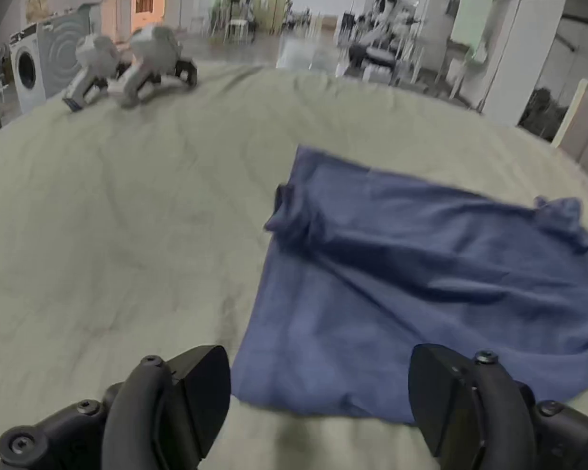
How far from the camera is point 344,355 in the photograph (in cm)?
16.5

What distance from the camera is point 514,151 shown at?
558 mm

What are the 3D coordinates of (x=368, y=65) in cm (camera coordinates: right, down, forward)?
(90.4, -215.2, 286.9)

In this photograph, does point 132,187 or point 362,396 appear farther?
point 132,187

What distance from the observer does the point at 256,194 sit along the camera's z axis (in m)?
0.28

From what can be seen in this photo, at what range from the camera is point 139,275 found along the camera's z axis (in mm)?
198

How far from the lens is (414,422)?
13.4 cm

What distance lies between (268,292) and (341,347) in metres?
0.07

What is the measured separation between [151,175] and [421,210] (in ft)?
1.07

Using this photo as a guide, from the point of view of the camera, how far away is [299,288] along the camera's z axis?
0.659 feet

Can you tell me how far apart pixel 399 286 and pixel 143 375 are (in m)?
0.19

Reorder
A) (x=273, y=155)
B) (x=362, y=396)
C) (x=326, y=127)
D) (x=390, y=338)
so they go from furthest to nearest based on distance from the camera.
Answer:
(x=326, y=127) > (x=273, y=155) > (x=390, y=338) > (x=362, y=396)

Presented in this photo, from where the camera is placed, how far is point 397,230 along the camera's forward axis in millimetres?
258

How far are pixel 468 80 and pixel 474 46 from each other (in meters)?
0.68

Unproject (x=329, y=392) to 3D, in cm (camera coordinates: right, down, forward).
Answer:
(2.0, 9.7, 14.6)

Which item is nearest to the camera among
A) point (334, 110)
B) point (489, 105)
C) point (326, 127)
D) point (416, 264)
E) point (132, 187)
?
point (416, 264)

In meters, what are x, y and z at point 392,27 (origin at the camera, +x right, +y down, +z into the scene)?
(1.306, -2.897, 2.823)

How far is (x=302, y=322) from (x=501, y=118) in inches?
131.12

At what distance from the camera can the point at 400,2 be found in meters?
2.54

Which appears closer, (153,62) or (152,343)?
(152,343)

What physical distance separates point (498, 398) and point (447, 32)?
615.5 centimetres

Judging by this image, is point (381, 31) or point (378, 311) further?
point (381, 31)

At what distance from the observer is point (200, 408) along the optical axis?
0.266 ft
